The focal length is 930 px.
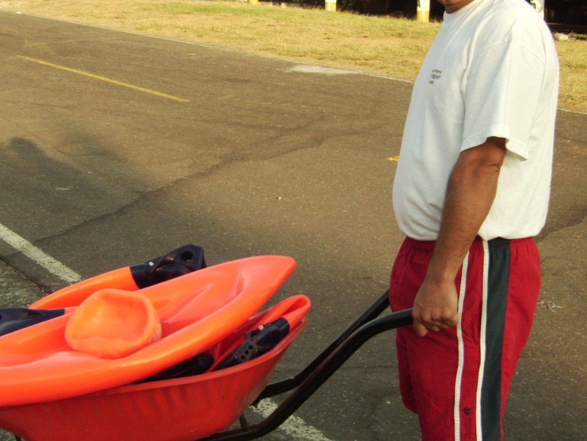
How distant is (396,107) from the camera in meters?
10.8

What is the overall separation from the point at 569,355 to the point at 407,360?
2.03 metres

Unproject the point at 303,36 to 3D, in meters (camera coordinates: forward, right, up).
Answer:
(18.86, 0.21, 3.78)

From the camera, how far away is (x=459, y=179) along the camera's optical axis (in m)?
2.32

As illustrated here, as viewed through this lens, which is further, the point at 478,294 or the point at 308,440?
the point at 308,440

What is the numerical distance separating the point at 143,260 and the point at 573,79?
31.0ft

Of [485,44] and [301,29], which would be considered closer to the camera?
[485,44]

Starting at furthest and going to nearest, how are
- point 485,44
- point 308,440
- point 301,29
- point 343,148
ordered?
1. point 301,29
2. point 343,148
3. point 308,440
4. point 485,44

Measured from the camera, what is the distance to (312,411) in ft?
12.6

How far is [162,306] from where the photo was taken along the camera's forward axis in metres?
2.90

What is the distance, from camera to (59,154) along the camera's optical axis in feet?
27.4

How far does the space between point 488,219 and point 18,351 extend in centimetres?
135

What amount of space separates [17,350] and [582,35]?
19.8 meters

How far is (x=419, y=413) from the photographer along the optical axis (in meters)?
2.53

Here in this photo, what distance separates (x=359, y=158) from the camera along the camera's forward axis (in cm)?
831

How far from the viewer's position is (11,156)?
829 centimetres

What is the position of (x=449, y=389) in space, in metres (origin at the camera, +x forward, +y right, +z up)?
(2.44, 0.41, -0.44)

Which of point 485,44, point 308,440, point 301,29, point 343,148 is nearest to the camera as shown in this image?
point 485,44

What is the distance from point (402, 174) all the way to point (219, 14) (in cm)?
2167

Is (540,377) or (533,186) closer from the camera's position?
(533,186)

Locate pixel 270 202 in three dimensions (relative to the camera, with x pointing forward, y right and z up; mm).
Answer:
(6905, -168, 133)

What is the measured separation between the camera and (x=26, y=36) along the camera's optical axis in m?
18.0

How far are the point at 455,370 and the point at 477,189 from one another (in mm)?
489
